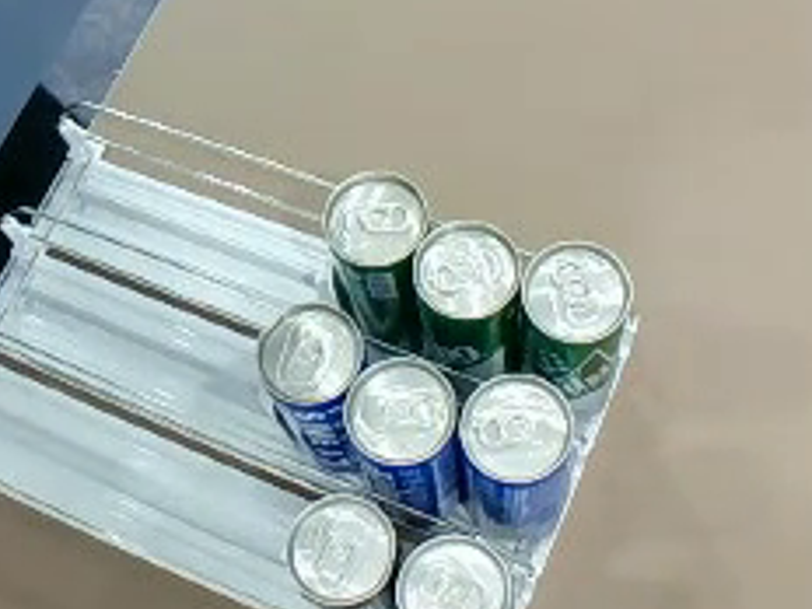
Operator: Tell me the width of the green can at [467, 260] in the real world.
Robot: ~46 mm
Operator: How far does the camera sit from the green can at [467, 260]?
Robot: ~592 mm
